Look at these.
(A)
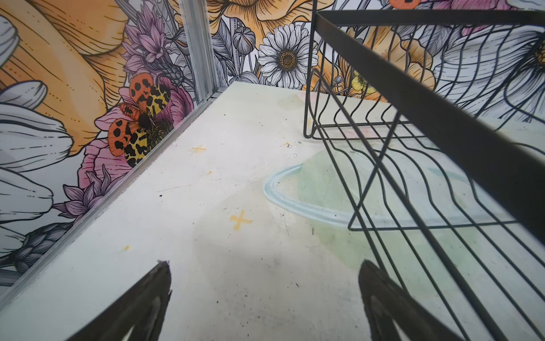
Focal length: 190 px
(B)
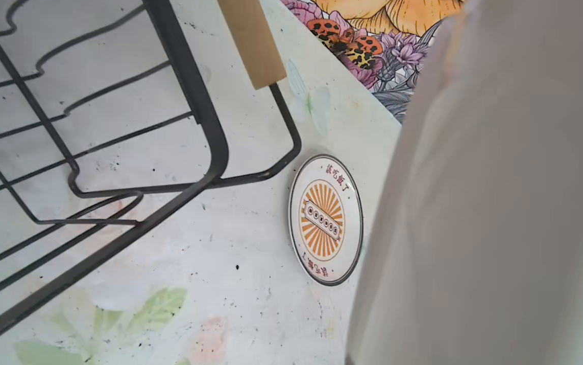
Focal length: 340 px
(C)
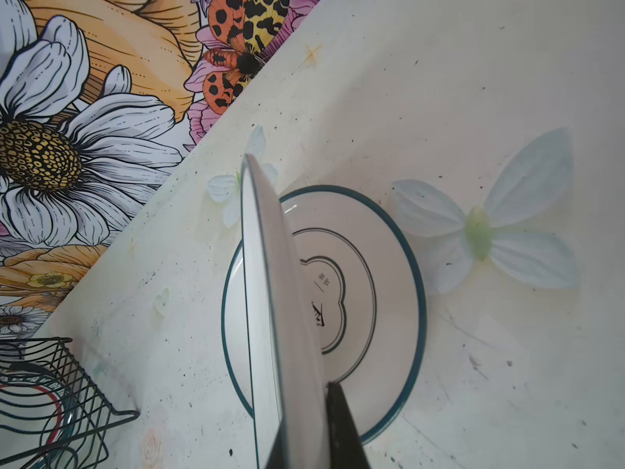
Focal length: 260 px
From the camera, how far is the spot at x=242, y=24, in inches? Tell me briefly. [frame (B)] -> Somewhere near 7 inches.
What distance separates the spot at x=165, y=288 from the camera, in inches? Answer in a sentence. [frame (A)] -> It's 4 inches away.
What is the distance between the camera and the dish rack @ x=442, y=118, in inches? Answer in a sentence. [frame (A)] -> The depth is 3 inches.
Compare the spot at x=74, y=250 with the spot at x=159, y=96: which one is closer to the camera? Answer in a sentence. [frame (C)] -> That's the spot at x=159, y=96.
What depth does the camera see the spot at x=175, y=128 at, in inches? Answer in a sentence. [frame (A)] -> The depth is 16 inches.
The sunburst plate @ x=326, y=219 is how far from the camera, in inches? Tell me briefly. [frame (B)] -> 20 inches from the camera.
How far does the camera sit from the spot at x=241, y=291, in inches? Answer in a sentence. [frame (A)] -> The depth is 6 inches.
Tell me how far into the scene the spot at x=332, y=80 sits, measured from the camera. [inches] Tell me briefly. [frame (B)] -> About 23 inches from the camera.
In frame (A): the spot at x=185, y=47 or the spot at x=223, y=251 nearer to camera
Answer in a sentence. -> The spot at x=223, y=251 is in front.
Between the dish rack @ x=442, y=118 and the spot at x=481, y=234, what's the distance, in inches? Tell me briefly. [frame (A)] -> Estimated: 9 inches.
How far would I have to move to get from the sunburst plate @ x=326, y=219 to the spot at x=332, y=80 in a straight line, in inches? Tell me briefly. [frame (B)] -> Roughly 9 inches.
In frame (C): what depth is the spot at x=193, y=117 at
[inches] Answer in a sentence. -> I'd say 14 inches.
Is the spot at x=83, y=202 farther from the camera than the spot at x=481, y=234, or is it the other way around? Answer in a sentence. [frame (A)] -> That's the spot at x=83, y=202.
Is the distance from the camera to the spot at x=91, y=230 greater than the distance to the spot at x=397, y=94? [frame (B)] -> No.
